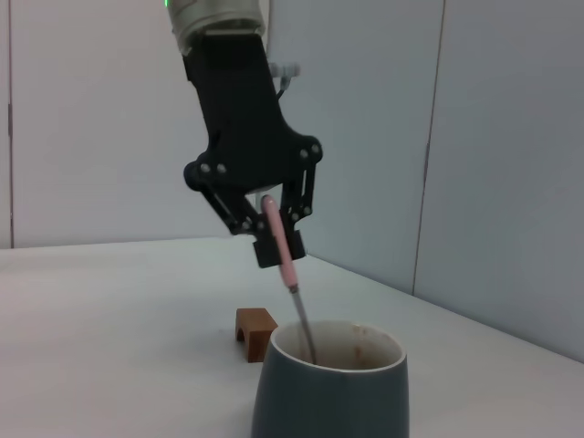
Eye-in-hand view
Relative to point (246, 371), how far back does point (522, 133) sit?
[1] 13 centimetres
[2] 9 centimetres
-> 1
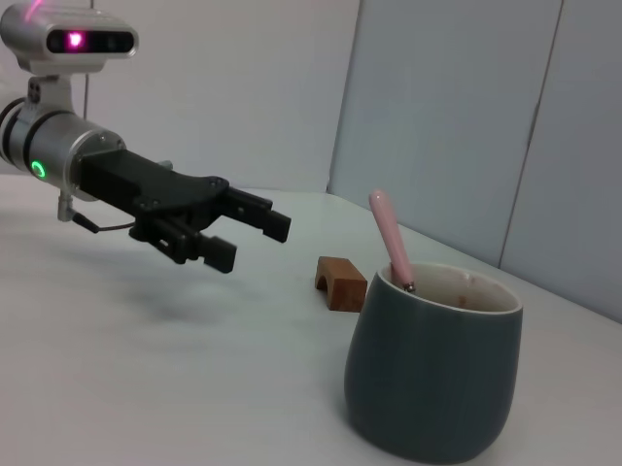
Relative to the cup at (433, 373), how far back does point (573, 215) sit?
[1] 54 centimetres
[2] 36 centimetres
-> 2
